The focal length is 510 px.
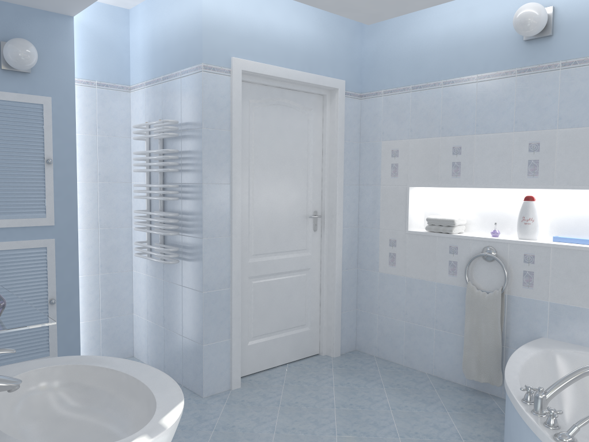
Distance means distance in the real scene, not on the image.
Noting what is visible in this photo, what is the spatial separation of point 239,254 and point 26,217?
4.40 feet

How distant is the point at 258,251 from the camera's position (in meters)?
3.55

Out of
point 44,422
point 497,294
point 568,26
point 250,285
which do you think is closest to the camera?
point 44,422

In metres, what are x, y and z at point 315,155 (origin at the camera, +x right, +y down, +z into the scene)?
(0.16, -0.49, 3.86)

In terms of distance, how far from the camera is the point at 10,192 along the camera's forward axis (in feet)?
10.2

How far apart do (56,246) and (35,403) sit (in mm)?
2169

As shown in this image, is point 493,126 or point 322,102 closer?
point 493,126

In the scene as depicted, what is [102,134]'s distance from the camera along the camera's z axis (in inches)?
144

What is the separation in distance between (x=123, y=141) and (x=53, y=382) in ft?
8.72

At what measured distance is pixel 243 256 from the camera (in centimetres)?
346

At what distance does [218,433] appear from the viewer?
8.99ft

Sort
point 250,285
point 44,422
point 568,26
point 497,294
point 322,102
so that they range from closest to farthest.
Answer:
point 44,422
point 568,26
point 497,294
point 250,285
point 322,102

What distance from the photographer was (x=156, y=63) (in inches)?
136

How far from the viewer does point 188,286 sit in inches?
129

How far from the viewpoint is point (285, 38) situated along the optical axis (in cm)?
344

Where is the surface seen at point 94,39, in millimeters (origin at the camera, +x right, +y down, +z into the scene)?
(-1404, -1275, 3584)

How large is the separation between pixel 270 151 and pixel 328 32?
3.24ft

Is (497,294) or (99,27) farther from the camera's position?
(99,27)

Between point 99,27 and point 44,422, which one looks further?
point 99,27

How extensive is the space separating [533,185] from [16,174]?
3.12 m

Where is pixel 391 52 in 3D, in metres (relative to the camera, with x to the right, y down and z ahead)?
(0.72, -1.24, 3.76)

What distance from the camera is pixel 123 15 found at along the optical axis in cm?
371

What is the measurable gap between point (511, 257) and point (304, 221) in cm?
145
